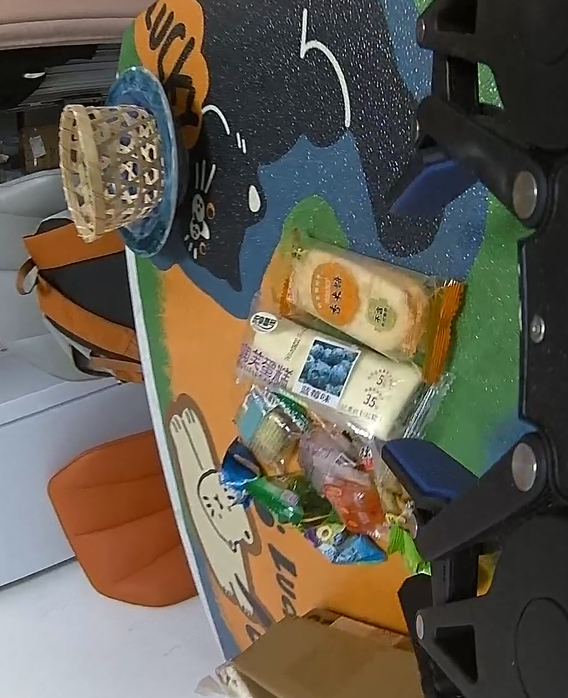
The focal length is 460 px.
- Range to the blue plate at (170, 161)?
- 29.7 centimeters
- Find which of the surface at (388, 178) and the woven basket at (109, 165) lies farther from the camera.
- The woven basket at (109, 165)
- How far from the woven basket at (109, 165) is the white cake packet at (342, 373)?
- 21.5 centimeters
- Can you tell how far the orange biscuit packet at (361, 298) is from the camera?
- 21.4 centimeters
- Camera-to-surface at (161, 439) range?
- 58.0 centimeters
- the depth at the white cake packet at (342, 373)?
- 23.4 centimeters
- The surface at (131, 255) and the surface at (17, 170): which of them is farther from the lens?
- The surface at (17, 170)
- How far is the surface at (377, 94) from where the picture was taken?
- 19.4 centimeters
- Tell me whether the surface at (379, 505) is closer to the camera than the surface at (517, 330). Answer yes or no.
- No
